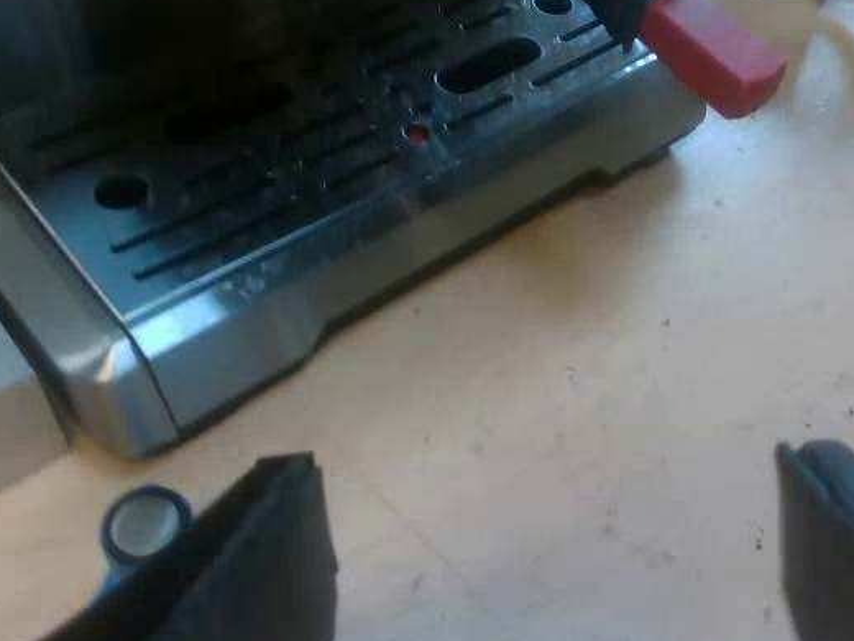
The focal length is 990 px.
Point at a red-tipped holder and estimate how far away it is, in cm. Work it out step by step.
Pixel: (711, 50)
Endpoints: (649, 5), (769, 98)
Size in pixels = √((769 - 649)² + (98 - 5)²) = 152 px
True size ≈ 4.9 cm
Distance from the camera = focal length × true size / size in pixels = 990 × 4.9 / 152 = 31.9 cm
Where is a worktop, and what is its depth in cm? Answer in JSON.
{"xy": [679, 365], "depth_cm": 42.5}
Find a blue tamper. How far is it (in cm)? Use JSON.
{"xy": [145, 526], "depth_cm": 27.7}
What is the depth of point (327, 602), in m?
0.118
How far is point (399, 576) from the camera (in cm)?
35.2
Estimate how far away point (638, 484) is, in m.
0.387
